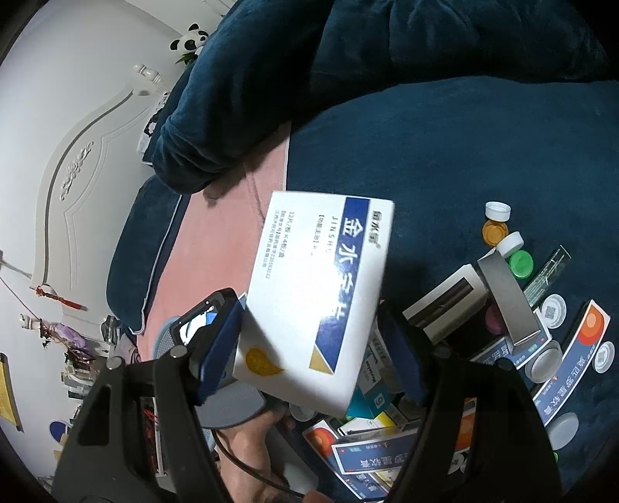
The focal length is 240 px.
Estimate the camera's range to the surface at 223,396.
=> 143 millimetres
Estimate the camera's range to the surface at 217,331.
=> 90 millimetres
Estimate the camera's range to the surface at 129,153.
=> 750 millimetres
